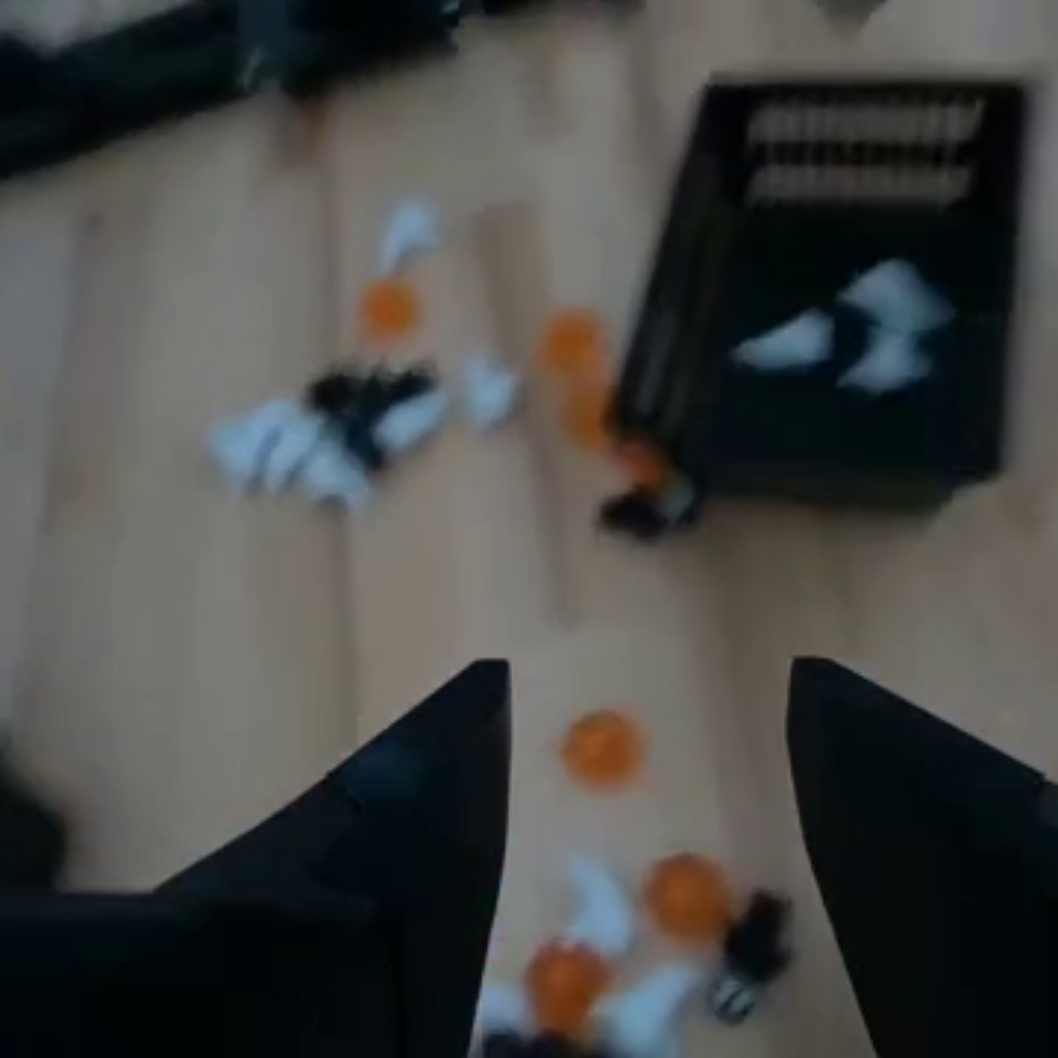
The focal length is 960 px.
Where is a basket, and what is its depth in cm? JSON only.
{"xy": [850, 174], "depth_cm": 34.8}
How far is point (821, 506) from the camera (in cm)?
31.7
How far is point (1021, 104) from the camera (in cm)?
29.5
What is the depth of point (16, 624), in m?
0.372
